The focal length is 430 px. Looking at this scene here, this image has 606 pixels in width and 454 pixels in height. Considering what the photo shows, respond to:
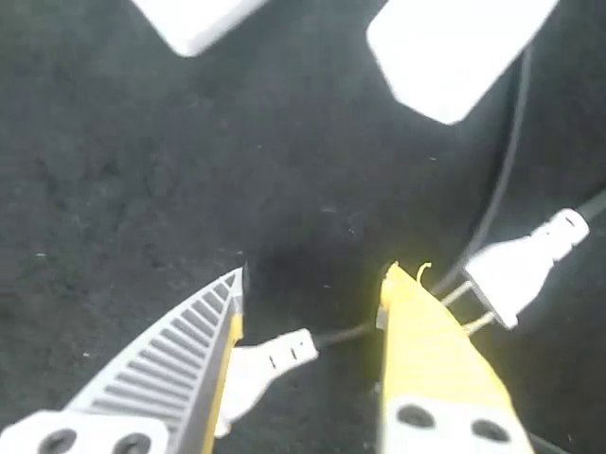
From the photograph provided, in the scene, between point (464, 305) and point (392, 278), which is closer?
point (392, 278)

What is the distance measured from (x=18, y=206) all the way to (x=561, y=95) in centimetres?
16.4

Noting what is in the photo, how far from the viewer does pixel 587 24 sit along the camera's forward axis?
0.125 meters

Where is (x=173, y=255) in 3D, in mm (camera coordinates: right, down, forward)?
(-36, 11, 131)

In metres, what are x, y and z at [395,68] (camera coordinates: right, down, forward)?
(0.027, -0.039, 0.111)

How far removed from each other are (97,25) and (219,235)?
0.218 feet

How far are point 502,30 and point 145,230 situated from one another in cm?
10.8

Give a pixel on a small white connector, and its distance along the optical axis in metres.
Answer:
(276, 355), 0.139 metres

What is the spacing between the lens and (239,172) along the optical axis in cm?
12.7

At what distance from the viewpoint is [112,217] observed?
0.419ft

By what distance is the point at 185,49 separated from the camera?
0.109 metres

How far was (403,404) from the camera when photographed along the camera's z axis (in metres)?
0.076

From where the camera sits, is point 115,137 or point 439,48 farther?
point 115,137

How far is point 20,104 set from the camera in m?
0.120

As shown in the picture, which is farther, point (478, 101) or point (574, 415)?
point (574, 415)

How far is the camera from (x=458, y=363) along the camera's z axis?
86 millimetres

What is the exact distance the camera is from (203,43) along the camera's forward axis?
0.110 metres

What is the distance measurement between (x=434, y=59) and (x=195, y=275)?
89 mm
